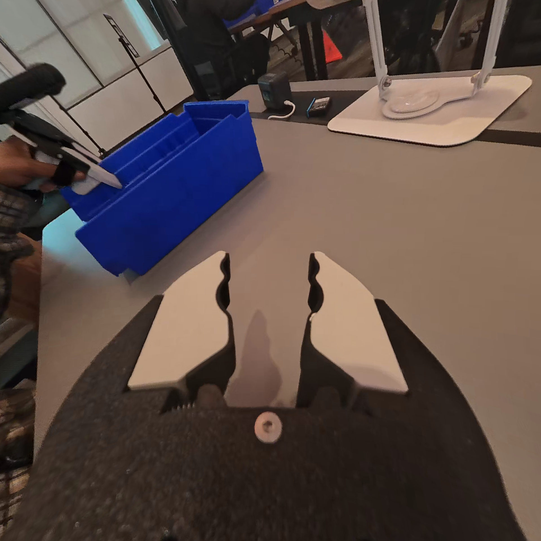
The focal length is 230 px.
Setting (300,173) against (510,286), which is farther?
(300,173)

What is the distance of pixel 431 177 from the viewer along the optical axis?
0.26 meters

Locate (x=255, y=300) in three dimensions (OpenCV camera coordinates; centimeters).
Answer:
(-1.6, 3.2, 24.3)

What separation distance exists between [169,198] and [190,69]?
1207mm

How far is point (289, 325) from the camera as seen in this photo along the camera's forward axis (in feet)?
0.70

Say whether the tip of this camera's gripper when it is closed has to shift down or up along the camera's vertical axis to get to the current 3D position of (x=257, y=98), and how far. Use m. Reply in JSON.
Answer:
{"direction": "up", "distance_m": 0.476}

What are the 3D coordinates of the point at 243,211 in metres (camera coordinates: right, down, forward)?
(-0.041, -0.089, 0.346)

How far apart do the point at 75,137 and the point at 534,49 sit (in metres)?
5.10

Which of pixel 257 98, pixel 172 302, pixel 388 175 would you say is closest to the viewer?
pixel 172 302

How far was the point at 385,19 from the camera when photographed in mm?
1775

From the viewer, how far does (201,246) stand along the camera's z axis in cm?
33.0

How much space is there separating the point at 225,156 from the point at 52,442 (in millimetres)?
347

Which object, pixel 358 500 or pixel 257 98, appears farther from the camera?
pixel 257 98

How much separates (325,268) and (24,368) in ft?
1.87

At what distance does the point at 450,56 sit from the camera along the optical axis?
1163 mm

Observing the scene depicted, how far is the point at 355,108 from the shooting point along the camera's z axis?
1.334 ft

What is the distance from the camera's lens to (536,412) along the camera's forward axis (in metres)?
0.13

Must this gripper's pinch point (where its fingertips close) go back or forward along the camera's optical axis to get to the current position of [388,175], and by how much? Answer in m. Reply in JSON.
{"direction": "forward", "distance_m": 0.141}

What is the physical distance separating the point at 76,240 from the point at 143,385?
586 mm

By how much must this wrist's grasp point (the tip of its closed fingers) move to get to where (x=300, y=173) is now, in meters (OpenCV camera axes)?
(0.046, -0.141, 0.209)

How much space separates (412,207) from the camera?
0.798 feet

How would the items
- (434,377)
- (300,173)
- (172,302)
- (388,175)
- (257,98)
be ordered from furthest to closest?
(257,98) → (300,173) → (388,175) → (172,302) → (434,377)

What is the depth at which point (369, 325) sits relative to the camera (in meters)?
0.08

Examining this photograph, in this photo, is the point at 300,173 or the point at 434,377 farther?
the point at 300,173

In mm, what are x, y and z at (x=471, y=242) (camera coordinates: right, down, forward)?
(178, -25, 201)

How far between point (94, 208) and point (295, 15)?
216.9 centimetres

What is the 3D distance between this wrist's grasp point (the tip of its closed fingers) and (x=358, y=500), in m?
0.12
